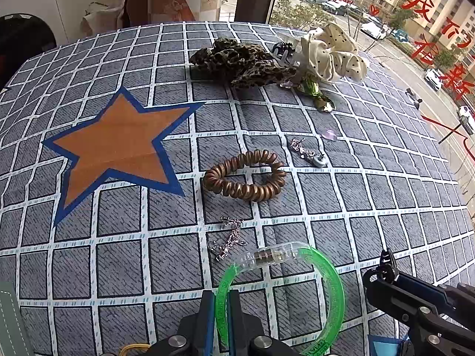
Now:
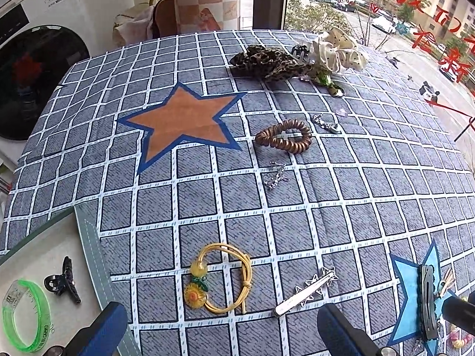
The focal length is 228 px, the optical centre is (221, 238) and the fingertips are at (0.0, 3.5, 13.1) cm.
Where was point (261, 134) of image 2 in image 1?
[213, 173]
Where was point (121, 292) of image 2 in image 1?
out of view
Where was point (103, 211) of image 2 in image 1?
[21, 272]
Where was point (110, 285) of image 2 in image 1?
out of view
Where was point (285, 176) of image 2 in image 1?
[241, 238]
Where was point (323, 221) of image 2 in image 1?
[287, 305]
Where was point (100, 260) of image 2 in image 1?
[20, 335]
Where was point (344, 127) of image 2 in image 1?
[331, 157]
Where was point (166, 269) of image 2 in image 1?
out of view
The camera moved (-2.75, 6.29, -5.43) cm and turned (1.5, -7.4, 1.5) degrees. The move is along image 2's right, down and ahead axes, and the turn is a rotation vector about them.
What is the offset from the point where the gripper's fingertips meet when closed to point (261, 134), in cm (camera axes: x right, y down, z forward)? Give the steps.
In image 1: (213, 173)
Lens distortion: too large to triangulate
Depth ~ 20.9 cm
Right of the camera ~ 4.0 cm
Down from the camera ~ -10.3 cm
Offset = (right, down, depth) - fingertips = (4.0, -10.3, 20.9) - (0.0, 3.5, 13.1) = (4.0, -13.8, 7.8) cm
Between the fingers? no
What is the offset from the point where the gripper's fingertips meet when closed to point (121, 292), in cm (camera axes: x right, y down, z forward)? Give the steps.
In image 1: out of view, so can't triangulate
Depth ~ 18.0 cm
Right of the camera ~ -8.6 cm
Down from the camera ~ 4.8 cm
Offset = (right, down, depth) - fingertips = (-8.6, 4.8, 18.0) - (0.0, 3.5, 13.1) = (-8.6, 1.3, 4.9) cm
Between the fingers? no
